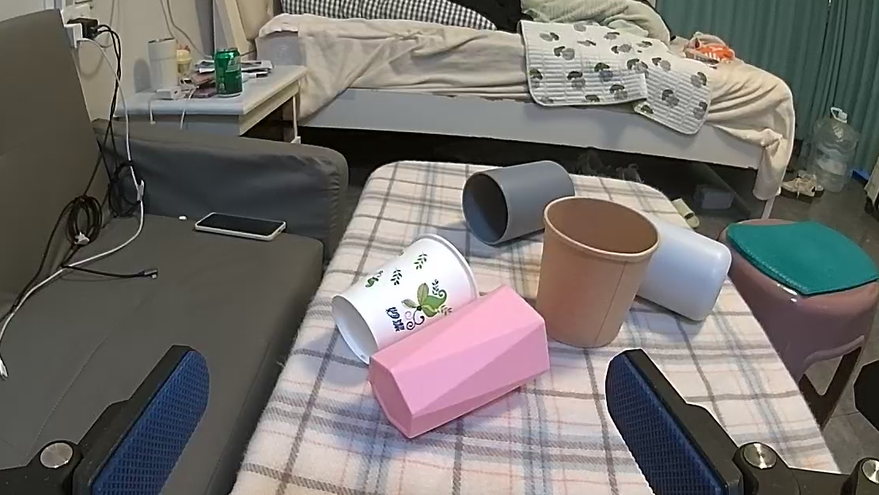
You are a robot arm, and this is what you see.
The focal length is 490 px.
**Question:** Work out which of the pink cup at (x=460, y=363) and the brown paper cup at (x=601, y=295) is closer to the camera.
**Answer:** pink cup

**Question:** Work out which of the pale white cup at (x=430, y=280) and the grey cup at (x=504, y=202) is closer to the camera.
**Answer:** pale white cup

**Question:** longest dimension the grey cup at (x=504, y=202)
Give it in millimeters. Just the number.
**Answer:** 115

